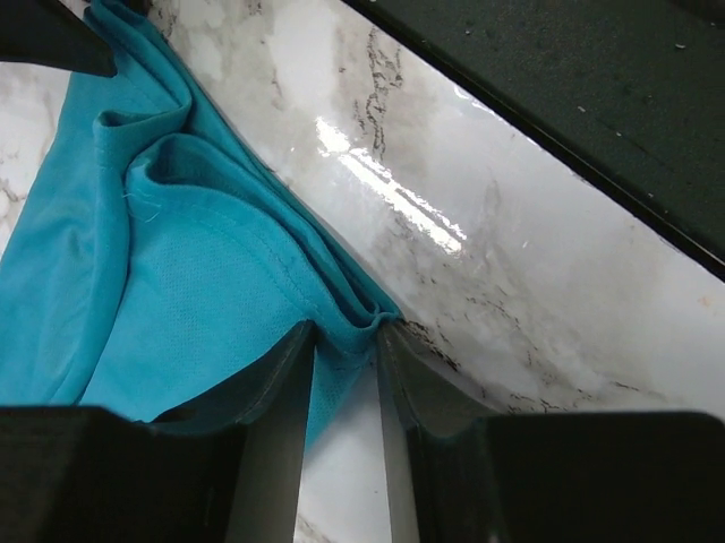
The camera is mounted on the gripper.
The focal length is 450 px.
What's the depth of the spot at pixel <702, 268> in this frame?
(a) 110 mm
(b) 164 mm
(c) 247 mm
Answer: (a)
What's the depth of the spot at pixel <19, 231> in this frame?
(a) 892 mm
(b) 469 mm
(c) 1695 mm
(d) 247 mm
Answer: (d)
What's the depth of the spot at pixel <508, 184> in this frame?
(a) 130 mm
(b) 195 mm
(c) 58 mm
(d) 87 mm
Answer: (a)
